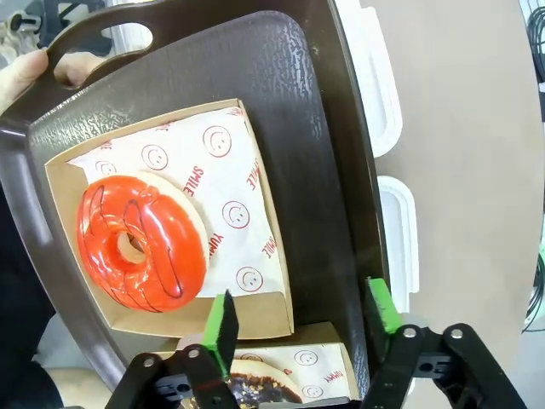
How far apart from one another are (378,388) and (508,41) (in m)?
0.46

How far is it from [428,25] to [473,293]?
410 millimetres

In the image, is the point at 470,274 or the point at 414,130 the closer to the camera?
the point at 414,130

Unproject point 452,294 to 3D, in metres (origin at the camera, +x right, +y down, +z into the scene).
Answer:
(0.291, 0.138, 0.426)

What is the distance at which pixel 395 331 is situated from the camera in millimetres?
100

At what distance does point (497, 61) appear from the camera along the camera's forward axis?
30.2 cm

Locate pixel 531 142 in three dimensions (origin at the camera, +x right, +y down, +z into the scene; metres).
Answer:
(0.379, -0.096, 0.327)

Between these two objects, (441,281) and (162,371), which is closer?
(162,371)

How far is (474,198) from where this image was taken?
37.1cm

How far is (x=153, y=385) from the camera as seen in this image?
8.6 centimetres

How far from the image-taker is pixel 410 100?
345 mm

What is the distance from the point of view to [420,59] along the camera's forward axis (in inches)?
12.79

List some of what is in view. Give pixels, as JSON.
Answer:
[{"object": "red donut", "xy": [140, 243]}]

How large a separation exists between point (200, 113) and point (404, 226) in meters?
0.32

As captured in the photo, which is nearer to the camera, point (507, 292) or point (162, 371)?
point (162, 371)

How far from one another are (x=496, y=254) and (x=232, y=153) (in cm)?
45.4

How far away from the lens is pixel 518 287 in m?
0.40

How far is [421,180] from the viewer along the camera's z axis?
37.7cm
